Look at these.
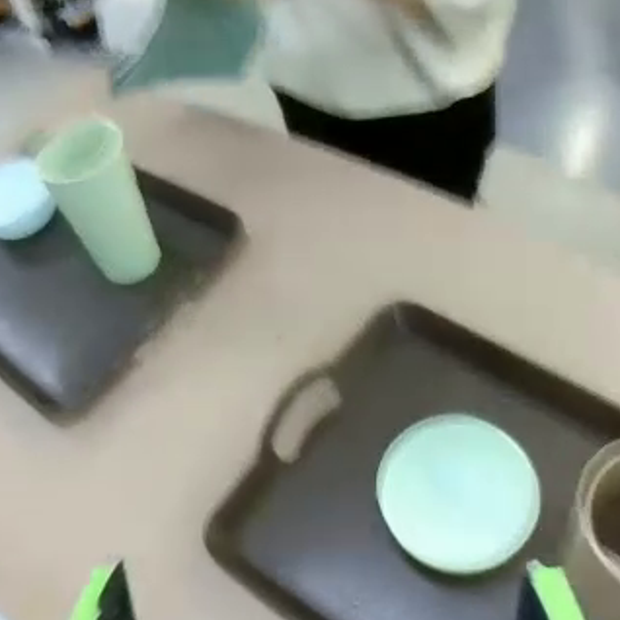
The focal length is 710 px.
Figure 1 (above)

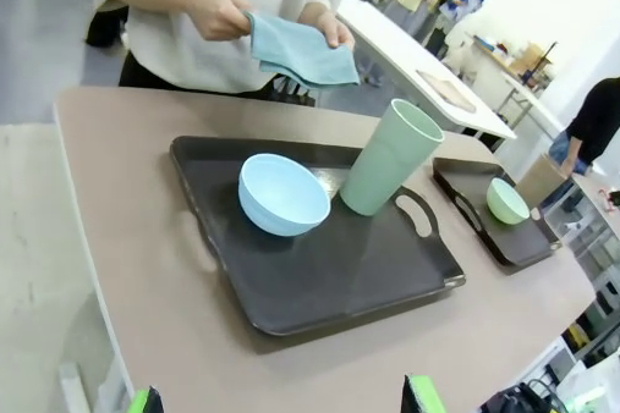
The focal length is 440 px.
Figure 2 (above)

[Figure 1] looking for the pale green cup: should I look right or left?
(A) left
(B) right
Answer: (A) left
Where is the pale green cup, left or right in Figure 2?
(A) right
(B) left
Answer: (A) right
